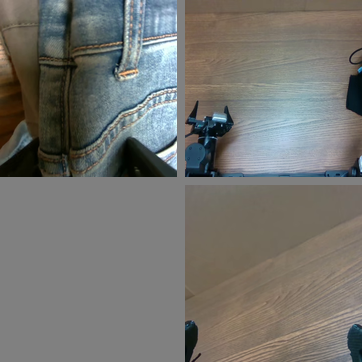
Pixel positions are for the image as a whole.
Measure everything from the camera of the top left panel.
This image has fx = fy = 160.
Relative to the end effector, the grey garment at pixel 20,29 falls on the left.
The Euclidean distance from the gripper fingertips to the jeans at pixel 165,98 is 0.059 meters.
To line the gripper up with the grey garment at pixel 20,29 in its own frame, it must move 0.064 meters up.
The grey garment at pixel 20,29 lies ahead of the gripper tips, along the gripper axis, by 0.019 meters.
